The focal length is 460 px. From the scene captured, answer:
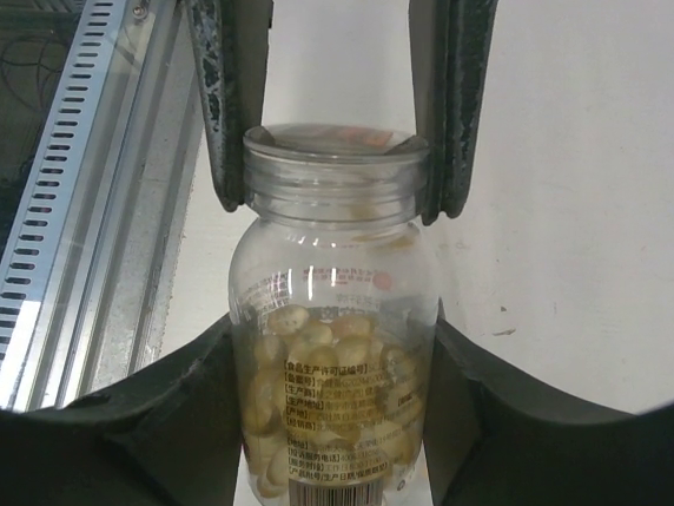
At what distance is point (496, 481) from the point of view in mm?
70

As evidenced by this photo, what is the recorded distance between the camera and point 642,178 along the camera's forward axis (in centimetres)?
34.7

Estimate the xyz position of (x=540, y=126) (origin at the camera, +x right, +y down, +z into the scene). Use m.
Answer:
(0.161, -0.100, 0.362)

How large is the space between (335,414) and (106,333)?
10.60 inches

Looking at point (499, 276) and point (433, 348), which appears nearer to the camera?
point (433, 348)

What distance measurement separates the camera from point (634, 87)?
14.72 inches

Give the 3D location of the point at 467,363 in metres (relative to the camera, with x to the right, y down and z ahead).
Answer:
(0.027, 0.023, 0.095)

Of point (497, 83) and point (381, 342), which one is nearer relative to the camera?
point (381, 342)

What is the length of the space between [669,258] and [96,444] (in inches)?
15.09

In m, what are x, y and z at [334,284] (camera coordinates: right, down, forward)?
(-0.001, 0.006, 0.090)

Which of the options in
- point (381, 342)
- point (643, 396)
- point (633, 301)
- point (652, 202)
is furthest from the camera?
point (652, 202)

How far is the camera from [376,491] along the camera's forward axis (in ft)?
0.359

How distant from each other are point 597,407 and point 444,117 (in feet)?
0.193

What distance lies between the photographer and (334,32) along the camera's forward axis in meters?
0.393

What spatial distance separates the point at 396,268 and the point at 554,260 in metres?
0.273

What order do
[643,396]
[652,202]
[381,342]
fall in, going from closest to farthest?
1. [381,342]
2. [643,396]
3. [652,202]

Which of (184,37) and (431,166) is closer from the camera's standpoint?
(431,166)

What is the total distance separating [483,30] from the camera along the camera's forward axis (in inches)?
3.32

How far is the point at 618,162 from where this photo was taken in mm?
352

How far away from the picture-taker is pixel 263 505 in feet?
0.380

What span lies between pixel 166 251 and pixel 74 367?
3.88 inches

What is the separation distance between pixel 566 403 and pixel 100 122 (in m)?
0.398

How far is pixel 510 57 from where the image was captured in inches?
15.12
